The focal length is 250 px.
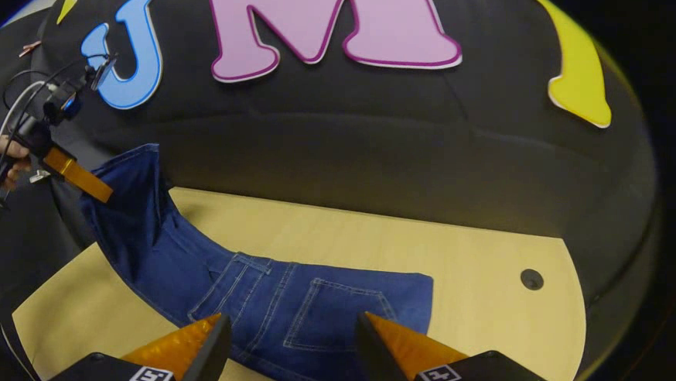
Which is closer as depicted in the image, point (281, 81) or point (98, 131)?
point (281, 81)

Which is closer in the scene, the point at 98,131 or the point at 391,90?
the point at 391,90

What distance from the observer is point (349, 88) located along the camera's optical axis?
0.327 metres

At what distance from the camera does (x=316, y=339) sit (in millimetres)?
239

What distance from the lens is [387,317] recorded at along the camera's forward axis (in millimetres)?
249

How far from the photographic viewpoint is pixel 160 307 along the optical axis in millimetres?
283

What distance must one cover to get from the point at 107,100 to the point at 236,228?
1.868ft

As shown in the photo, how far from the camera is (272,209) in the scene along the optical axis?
556 millimetres

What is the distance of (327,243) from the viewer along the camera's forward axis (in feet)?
1.485

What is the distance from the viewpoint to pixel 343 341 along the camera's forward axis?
23.4cm

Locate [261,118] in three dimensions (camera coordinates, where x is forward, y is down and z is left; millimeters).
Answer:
(402, -144, 128)

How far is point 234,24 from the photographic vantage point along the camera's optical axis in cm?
28.0

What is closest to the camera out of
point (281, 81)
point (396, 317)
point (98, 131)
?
point (396, 317)

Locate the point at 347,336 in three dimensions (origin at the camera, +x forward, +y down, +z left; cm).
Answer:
(23.8, 18.6, -2.0)

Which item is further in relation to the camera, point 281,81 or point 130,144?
point 130,144

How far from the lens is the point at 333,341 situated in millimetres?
235

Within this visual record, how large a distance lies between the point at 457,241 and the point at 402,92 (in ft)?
0.984

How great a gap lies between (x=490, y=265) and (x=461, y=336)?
0.519ft

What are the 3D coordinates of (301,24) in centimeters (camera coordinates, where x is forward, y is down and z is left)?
(27.1, -26.4, 3.3)

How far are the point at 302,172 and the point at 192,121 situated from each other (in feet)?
0.880

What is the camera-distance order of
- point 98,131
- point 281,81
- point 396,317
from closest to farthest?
1. point 396,317
2. point 281,81
3. point 98,131

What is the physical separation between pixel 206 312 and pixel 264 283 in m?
0.096

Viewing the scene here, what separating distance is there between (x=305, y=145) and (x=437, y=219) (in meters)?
0.289
